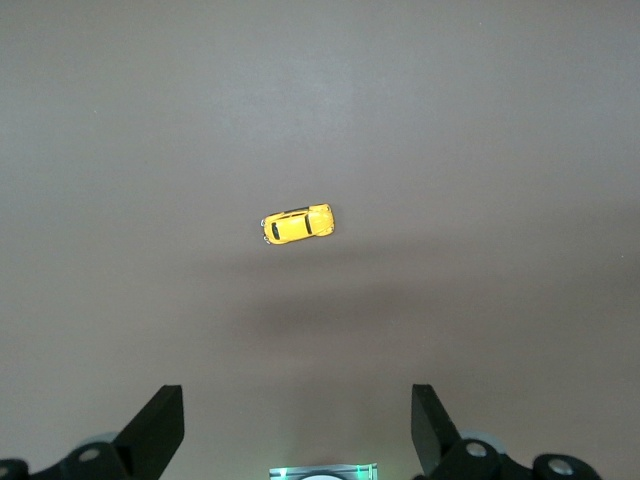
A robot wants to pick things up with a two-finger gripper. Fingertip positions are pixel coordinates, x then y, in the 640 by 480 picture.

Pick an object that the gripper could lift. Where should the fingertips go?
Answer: [[293, 203], [302, 243]]

